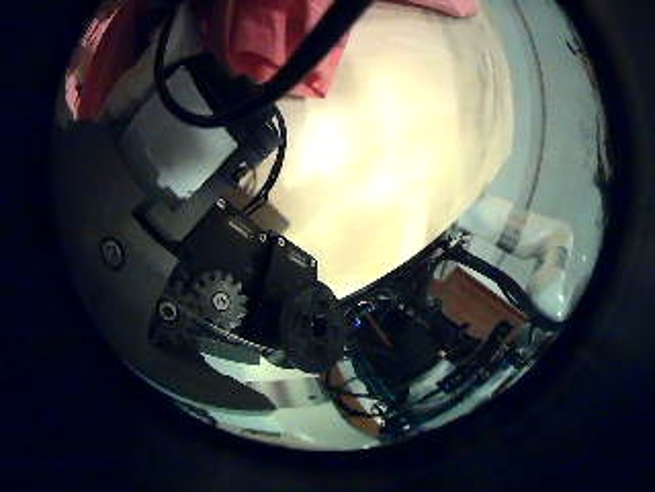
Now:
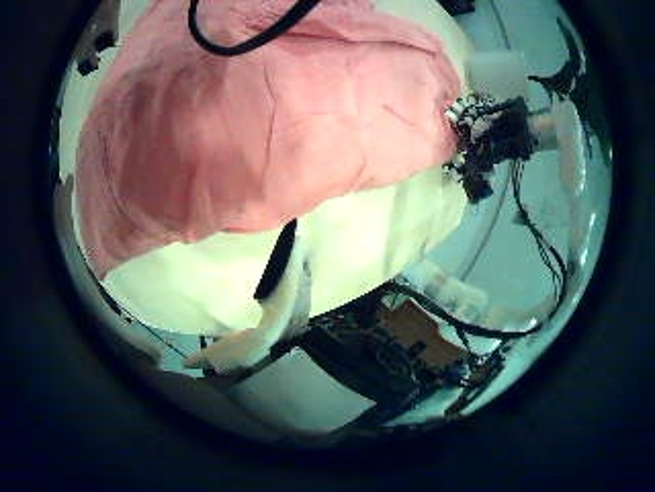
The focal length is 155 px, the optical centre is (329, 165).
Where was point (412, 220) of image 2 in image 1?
[464, 96]
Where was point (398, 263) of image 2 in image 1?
[458, 194]
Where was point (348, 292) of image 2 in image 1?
[378, 254]
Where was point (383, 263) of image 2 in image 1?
[437, 186]
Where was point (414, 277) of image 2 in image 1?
[479, 224]
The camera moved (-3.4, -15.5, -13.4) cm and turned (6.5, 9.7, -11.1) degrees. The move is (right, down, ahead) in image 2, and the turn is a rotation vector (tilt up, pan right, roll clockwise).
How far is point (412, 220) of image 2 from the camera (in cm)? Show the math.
Same point in image 1: (464, 96)
Lens distortion: too large to triangulate
Depth by eye ≈ 30.5 cm
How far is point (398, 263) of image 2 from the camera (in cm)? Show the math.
Same point in image 1: (458, 194)
Lens distortion: too large to triangulate
Depth by eye ≈ 33.5 cm
